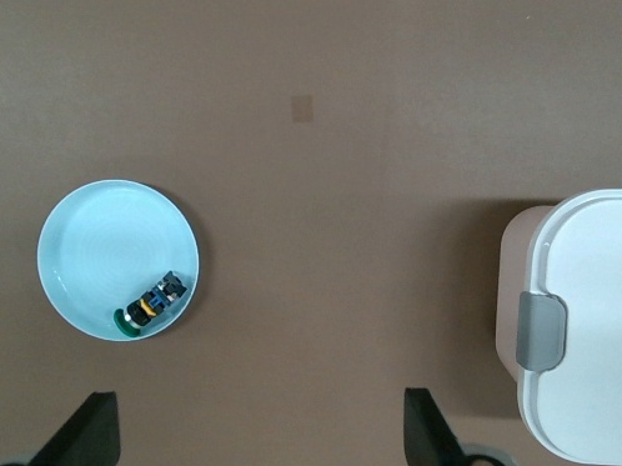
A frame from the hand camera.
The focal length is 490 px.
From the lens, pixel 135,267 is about 55.8 centimetres away.
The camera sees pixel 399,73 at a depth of 53.3 centimetres.
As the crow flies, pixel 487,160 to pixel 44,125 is 50.7 centimetres.
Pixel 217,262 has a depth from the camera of 56.0 centimetres.
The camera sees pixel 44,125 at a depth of 54.0 centimetres.
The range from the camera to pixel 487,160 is 54.5 centimetres.
